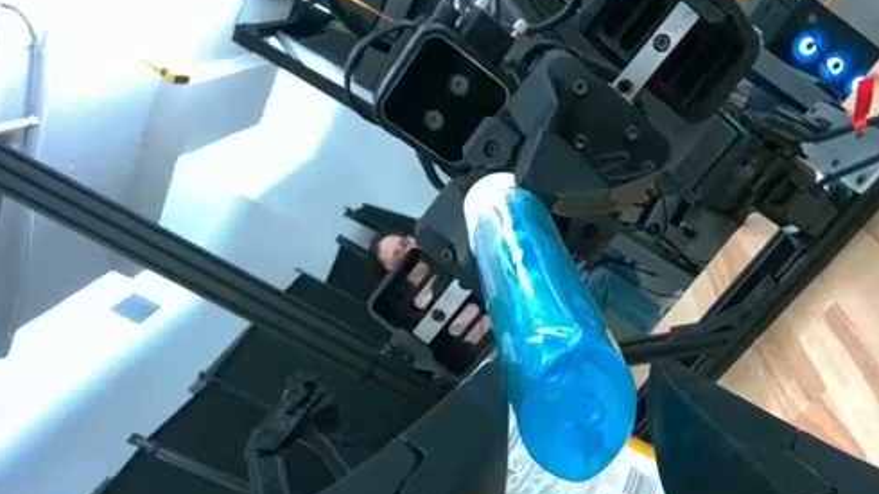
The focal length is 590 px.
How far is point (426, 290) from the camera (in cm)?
26.0
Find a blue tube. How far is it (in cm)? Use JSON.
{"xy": [569, 385], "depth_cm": 10.3}
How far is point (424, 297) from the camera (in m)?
0.261
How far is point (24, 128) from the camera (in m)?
2.944
